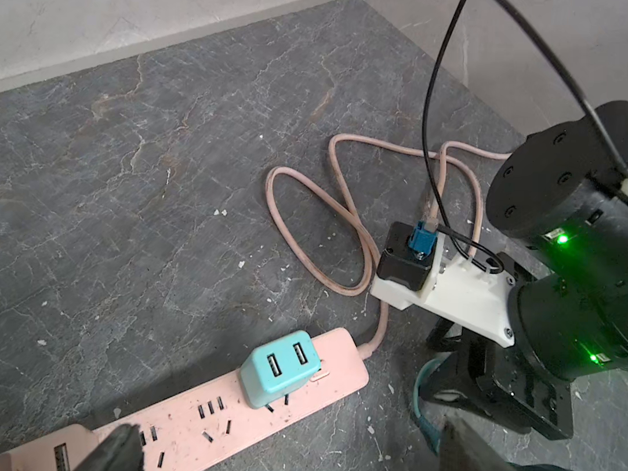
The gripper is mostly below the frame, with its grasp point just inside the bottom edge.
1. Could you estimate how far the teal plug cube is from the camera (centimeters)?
22.9
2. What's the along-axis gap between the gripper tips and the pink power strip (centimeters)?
10.0
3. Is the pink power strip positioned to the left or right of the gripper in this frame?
left
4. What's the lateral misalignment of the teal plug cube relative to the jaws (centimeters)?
left by 0.5
